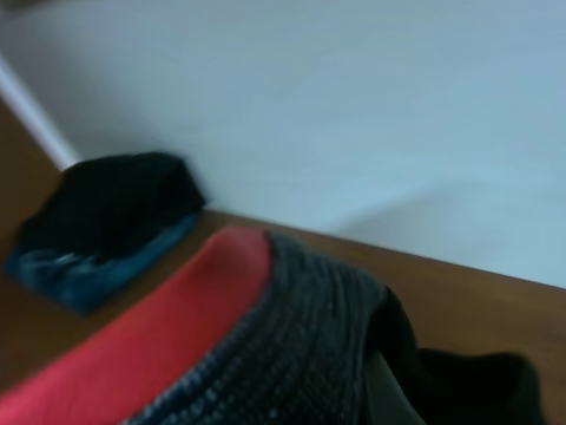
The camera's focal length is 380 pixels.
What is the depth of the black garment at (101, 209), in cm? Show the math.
Real size ≈ 29.1 cm
Edge pixels: (20, 230), (194, 185)
Size in pixels = √((194 - 20)² + (230 - 185)²) = 180 px
Distance = focal length × real size / size in pixels = 380 × 29.1 / 180 = 61.4 cm
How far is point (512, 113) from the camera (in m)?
0.327
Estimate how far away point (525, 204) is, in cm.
37.6
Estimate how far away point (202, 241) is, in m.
0.643
